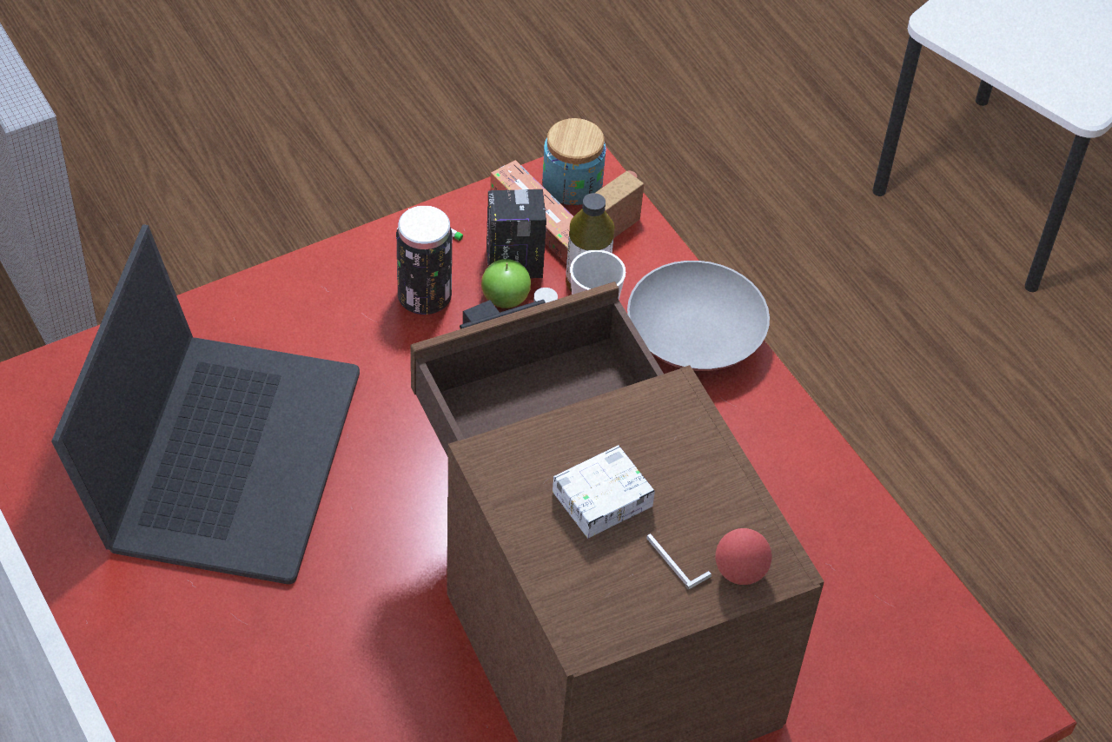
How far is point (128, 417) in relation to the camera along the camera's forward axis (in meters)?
2.51

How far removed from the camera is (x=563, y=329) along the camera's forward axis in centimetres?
241.9

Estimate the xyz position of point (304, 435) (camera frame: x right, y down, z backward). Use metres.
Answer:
(-0.321, 0.083, -2.604)

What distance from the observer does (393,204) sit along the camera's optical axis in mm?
4168

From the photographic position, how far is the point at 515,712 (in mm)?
2325

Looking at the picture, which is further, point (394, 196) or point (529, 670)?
point (394, 196)

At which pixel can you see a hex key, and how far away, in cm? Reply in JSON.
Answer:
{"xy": [676, 567], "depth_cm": 214.7}

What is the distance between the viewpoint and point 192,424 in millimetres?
2606

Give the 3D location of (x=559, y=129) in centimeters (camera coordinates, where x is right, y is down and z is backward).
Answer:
(0.4, -33.8, -285.4)

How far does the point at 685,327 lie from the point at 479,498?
2.116 ft

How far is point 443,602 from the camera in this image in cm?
247.1

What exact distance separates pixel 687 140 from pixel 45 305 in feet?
4.60

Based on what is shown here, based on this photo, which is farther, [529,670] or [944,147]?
[944,147]

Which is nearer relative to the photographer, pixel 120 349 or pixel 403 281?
pixel 120 349

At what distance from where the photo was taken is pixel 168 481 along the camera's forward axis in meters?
2.55

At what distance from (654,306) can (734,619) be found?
2.413 feet

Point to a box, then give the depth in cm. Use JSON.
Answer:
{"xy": [603, 491], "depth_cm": 217.7}

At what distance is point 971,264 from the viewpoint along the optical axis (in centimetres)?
413.8

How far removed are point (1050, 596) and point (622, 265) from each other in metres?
1.36
